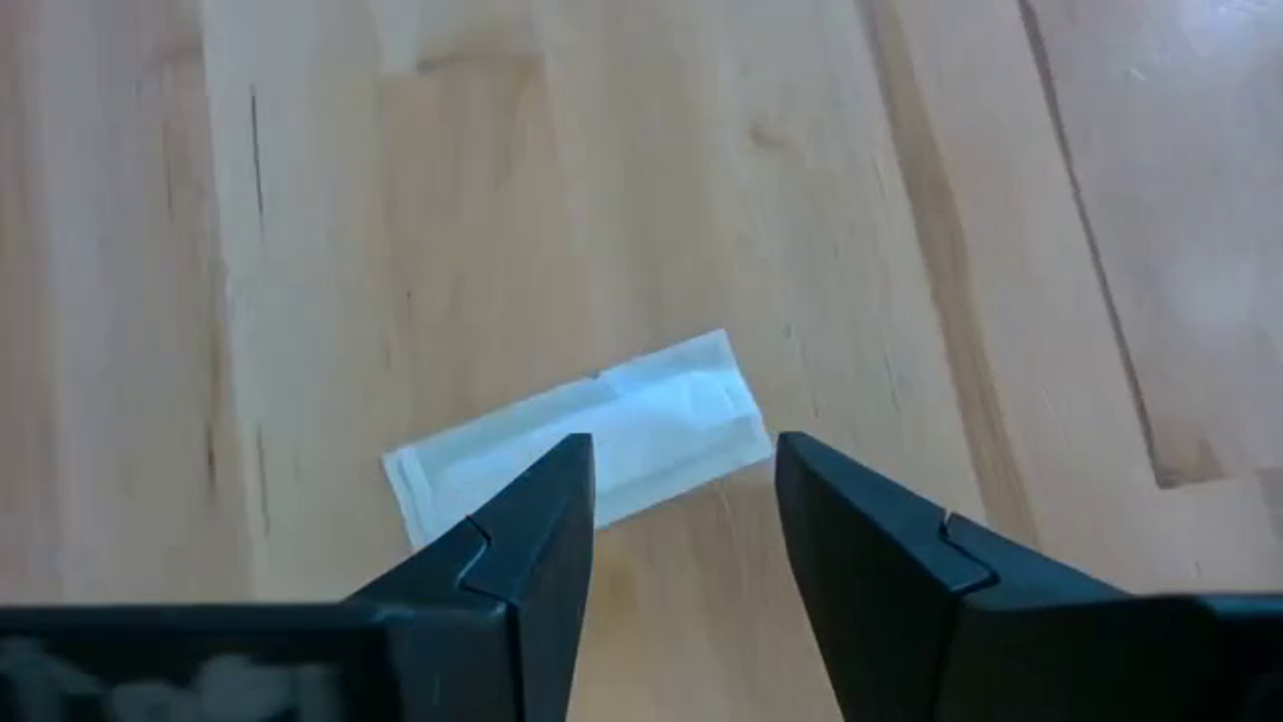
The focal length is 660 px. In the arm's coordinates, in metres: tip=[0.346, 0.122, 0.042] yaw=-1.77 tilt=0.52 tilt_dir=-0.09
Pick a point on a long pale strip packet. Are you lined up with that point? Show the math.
Long pale strip packet: at (652, 422)
Where the gripper would land: (695, 467)
Offset right in the image ≈ -0.010 m
Offset up in the image ≈ 0.011 m
Image right, in the arm's axes = (cos(yaw), sin(yaw)) = (cos(-1.77), sin(-1.77)) = (-0.198, -0.980)
Image up, in the arm's axes = (-sin(yaw), cos(yaw)) = (0.980, -0.198)
Move = offset right × image right + offset up × image up = -0.010 × (-0.198, -0.980) + 0.011 × (0.980, -0.198) = (0.013, 0.008) m
New position = tip + move = (0.346, 0.122) + (0.013, 0.008) = (0.359, 0.130) m
Length of the move = √(0.013² + 0.008²) = 0.015 m
Lined up (within 0.02 m)? 0.015 < 0.02, so yes
